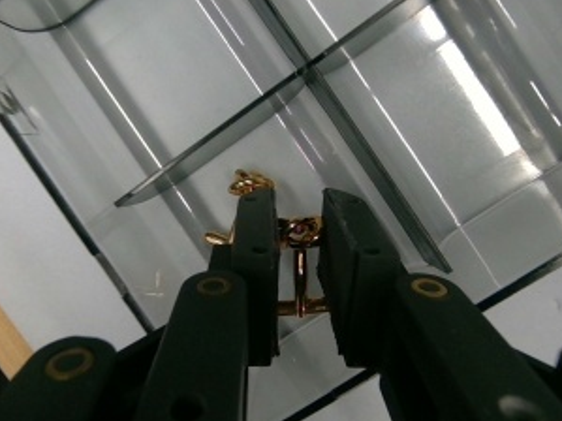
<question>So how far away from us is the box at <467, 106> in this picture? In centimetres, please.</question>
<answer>The box at <467, 106> sits about 12.0 cm away.</answer>
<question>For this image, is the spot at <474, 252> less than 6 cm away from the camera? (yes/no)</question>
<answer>no</answer>
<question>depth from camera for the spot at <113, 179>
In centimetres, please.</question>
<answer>That's 12.5 cm.</answer>
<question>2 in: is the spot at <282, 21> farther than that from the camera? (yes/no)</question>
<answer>yes</answer>
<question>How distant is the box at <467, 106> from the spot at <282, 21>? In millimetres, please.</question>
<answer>The distance is about 58 mm.</answer>
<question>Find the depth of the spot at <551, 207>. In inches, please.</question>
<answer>Roughly 4.9 in from the viewpoint.</answer>
